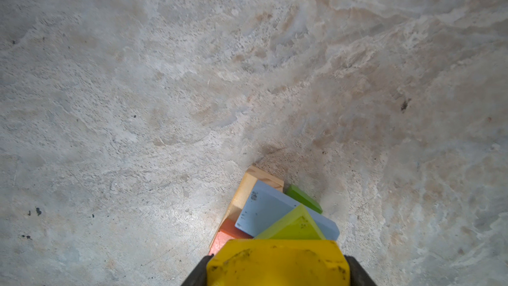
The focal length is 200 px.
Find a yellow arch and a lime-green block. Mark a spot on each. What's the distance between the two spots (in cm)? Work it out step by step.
Yellow arch: pixel (263, 275), depth ≈ 8.4 cm
Lime-green block: pixel (297, 225), depth ≈ 10.9 cm
Gap in the image plane ≈ 2.0 cm
Depth gap = 10.9 − 8.4 = 2.5 cm
Total distance = √(gap in the image plane² + depth gap²) = √(2.0² + 2.5²) = 3.2 cm
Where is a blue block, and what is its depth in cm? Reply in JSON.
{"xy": [267, 205], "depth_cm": 12.5}
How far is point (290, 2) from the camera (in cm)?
15.4
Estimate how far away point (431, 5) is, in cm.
15.0
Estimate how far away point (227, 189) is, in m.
0.17
